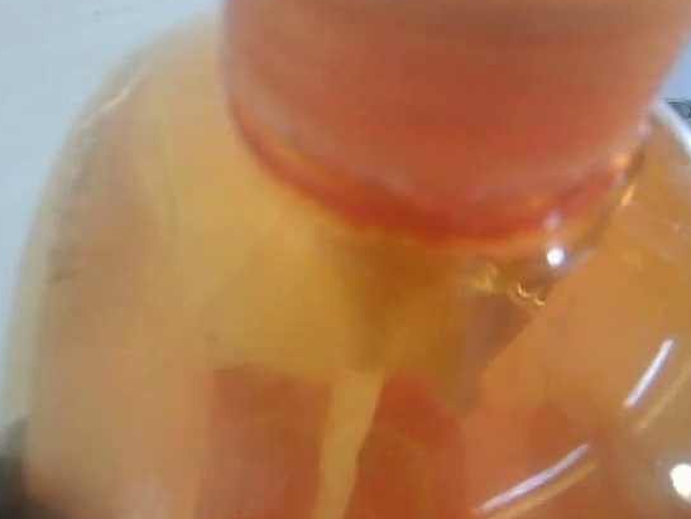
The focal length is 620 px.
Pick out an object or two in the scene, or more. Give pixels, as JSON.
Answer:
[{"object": "bottle", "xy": [378, 280]}]

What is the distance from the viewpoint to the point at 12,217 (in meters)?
0.298

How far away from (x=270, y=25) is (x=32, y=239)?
17.4 cm

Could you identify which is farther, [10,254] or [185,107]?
[185,107]

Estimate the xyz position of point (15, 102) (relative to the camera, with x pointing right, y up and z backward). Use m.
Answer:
(-0.175, 0.083, -0.336)

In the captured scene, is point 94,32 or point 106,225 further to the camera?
point 94,32

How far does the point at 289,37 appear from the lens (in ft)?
1.164

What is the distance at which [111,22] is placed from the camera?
1.237ft

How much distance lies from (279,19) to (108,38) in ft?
0.337

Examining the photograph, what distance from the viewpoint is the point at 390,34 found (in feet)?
1.131

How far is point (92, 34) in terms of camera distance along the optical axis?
370 mm

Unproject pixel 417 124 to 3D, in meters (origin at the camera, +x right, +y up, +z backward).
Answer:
(0.041, 0.077, -0.349)

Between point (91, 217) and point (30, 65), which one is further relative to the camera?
point (30, 65)

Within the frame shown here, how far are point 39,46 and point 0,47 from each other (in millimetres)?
21

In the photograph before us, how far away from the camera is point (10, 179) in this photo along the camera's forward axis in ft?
1.015

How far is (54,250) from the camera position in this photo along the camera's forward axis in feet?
0.944

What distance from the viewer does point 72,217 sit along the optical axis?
297mm

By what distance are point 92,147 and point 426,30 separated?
18.9 centimetres
